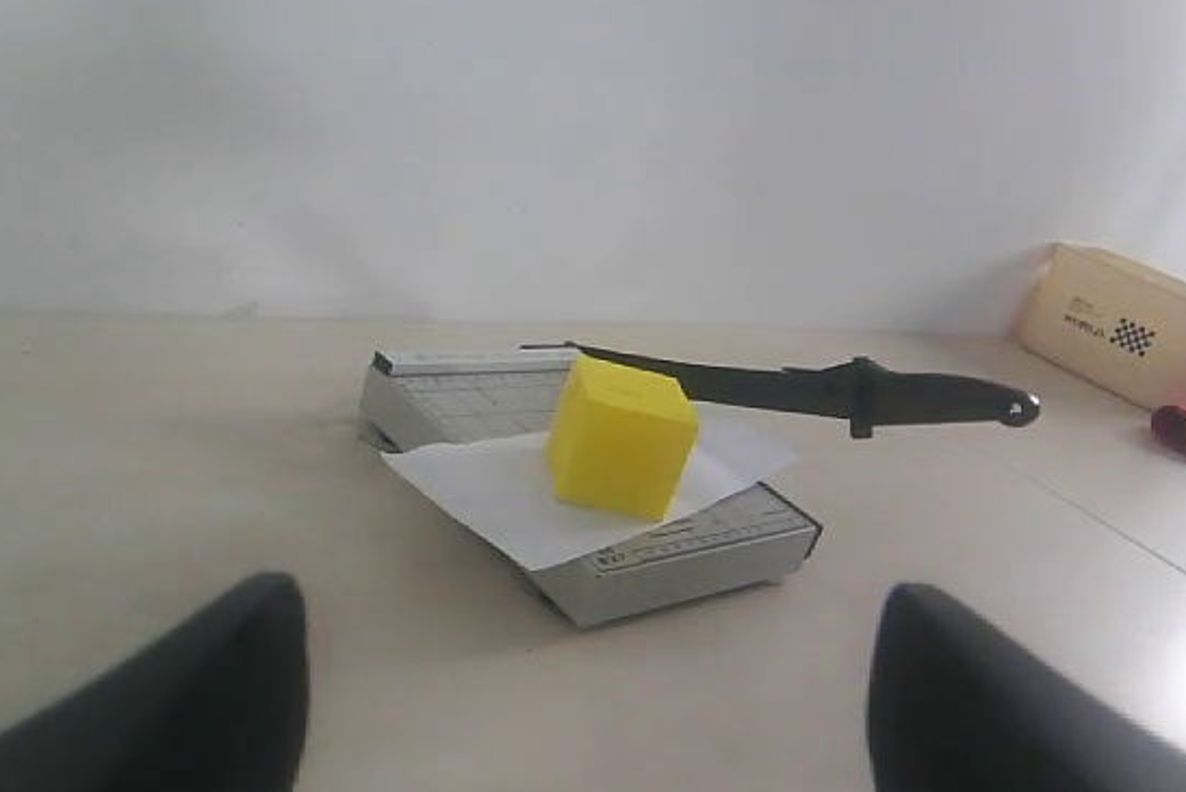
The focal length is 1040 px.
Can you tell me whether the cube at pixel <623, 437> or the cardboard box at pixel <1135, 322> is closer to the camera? The cube
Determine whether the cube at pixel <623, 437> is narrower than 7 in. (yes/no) Yes
